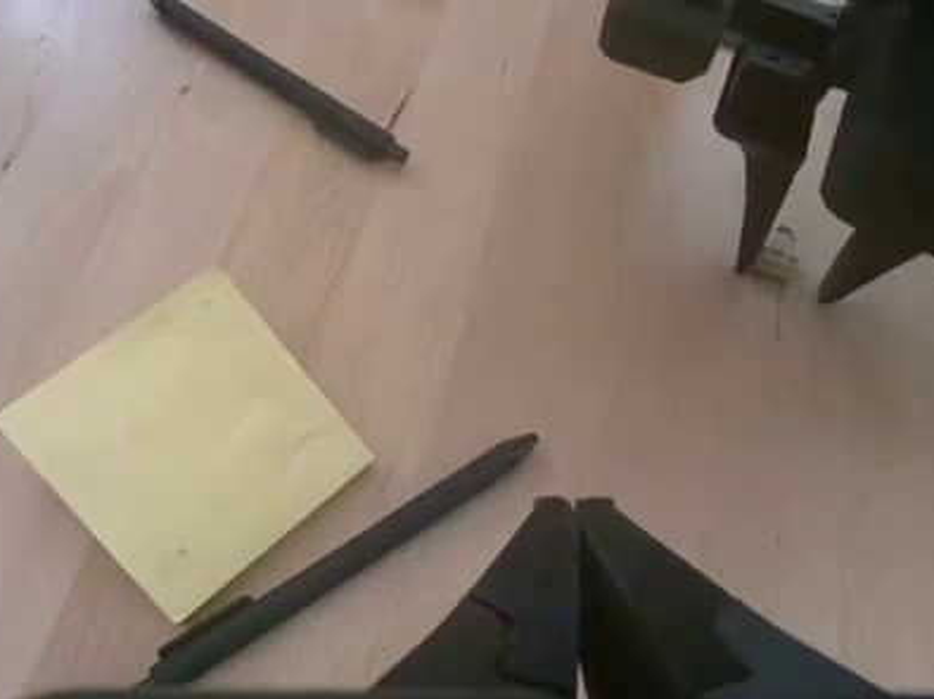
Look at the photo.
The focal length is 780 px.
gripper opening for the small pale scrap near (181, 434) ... 7.5 centimetres
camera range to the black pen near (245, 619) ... 22.5 centimetres
